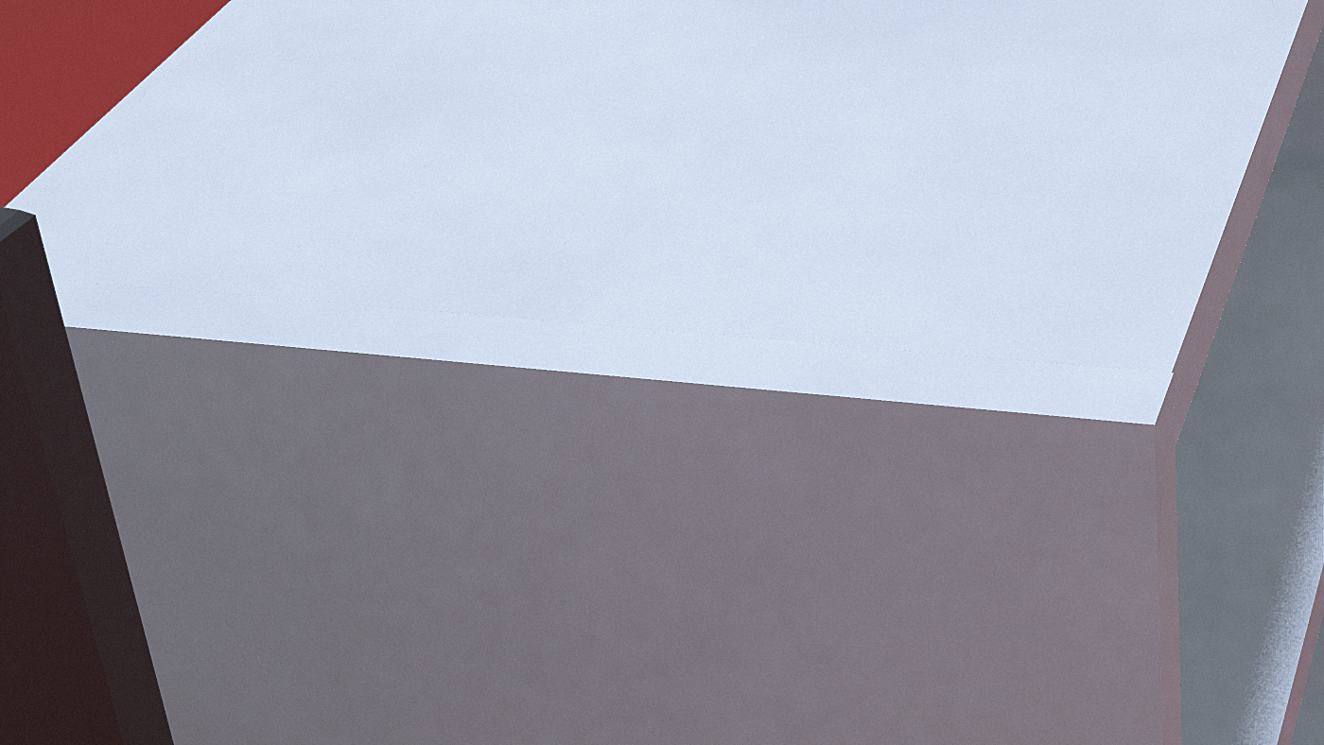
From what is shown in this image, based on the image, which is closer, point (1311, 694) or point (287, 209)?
point (287, 209)

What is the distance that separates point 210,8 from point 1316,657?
796 mm

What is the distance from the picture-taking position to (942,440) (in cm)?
44.5

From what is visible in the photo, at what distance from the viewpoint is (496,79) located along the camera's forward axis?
0.566 m

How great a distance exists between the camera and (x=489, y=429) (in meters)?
0.476

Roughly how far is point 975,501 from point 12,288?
19.4cm

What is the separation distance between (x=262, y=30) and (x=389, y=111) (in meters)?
0.056

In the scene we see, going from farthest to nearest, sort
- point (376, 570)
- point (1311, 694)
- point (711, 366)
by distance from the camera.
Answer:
point (1311, 694) → point (376, 570) → point (711, 366)

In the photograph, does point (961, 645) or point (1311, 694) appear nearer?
point (961, 645)

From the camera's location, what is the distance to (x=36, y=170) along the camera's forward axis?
1332mm

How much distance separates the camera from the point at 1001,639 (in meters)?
0.462

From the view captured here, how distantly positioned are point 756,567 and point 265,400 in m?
0.092

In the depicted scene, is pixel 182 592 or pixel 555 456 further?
pixel 182 592

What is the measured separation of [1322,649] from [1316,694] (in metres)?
0.023

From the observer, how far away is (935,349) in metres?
0.457

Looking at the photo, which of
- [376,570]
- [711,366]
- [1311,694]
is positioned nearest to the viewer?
[711,366]

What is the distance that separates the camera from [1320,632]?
2.935ft

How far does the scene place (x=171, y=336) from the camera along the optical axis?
19.26 inches

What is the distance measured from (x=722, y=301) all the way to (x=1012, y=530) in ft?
0.217

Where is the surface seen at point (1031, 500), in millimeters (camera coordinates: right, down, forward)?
(59, 20, 445)

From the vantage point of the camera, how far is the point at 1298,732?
2.801ft

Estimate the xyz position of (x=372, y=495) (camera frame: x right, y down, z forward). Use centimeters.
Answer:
(-5.1, 2.2, 49.3)

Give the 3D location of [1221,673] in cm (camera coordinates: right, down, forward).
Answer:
(12.6, 6.8, 63.0)
